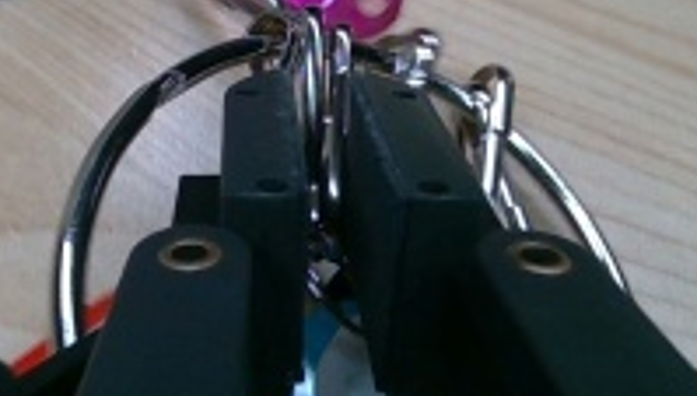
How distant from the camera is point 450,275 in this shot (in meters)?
0.079

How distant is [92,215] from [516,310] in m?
0.076

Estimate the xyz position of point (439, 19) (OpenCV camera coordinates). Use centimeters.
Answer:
(1.7, -3.5, 14.9)

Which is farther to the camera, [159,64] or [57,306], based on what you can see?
[159,64]

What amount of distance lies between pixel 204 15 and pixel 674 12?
0.313 ft

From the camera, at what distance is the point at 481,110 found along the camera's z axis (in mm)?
128

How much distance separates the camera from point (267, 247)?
77 mm

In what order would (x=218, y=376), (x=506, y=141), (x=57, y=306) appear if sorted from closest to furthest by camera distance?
1. (x=218, y=376)
2. (x=57, y=306)
3. (x=506, y=141)

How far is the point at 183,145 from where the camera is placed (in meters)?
0.126

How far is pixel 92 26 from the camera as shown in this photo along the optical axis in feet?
0.442

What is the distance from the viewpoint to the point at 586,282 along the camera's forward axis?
0.233 feet

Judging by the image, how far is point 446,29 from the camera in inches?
5.84

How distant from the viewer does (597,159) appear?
143 mm

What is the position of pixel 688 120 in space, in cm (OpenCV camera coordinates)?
(6.3, -1.5, 15.0)

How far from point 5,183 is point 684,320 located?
0.113 meters

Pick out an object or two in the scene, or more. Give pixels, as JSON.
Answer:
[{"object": "key ring", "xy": [113, 148]}]

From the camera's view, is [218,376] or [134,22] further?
[134,22]

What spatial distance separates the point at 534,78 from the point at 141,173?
75mm
